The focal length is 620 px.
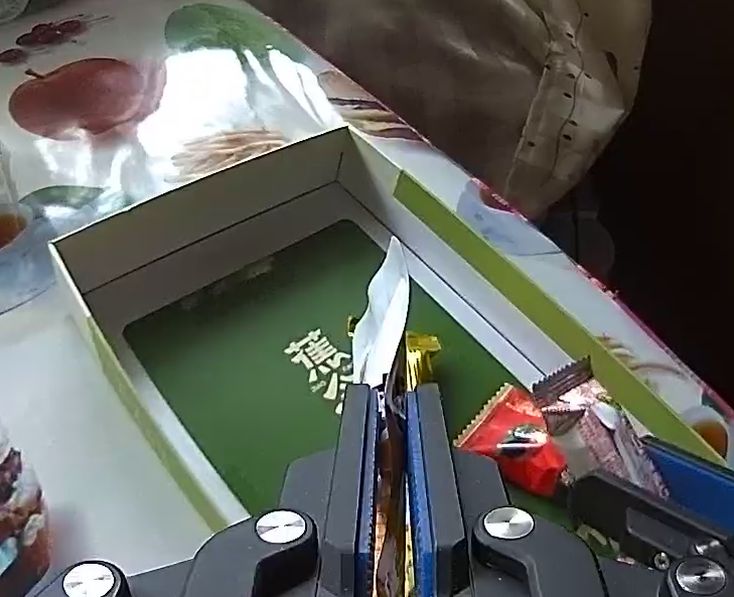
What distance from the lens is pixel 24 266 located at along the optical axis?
240 millimetres

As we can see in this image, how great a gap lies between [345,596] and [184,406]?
15.4 cm

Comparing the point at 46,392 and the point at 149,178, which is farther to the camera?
the point at 149,178

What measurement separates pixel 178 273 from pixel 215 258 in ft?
0.059

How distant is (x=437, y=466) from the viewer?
0.096m

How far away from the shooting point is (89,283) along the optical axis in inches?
9.06

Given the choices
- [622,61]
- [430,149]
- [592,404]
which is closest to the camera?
[592,404]

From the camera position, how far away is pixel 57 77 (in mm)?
326

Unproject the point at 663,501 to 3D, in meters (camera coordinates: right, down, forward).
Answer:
(0.080, 0.057, 0.150)

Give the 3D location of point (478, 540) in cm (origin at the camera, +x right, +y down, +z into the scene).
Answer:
(1.5, 3.3, 7.9)

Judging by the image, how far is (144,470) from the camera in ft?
0.656

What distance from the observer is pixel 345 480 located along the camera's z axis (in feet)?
0.302

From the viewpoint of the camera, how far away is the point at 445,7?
56.2cm

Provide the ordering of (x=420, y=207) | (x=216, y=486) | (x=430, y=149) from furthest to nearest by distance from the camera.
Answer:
(x=430, y=149), (x=420, y=207), (x=216, y=486)

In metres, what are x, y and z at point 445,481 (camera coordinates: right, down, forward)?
(0.012, 0.028, 0.092)

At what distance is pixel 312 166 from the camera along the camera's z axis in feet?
0.927

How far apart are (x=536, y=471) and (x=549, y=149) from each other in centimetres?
45.4

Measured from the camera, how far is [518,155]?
0.592 meters

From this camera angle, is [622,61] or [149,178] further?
[622,61]

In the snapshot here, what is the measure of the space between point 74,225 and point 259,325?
0.102m

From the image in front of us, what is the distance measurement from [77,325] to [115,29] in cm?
24.3

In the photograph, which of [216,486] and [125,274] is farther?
[125,274]

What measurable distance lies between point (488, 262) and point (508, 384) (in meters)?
0.051
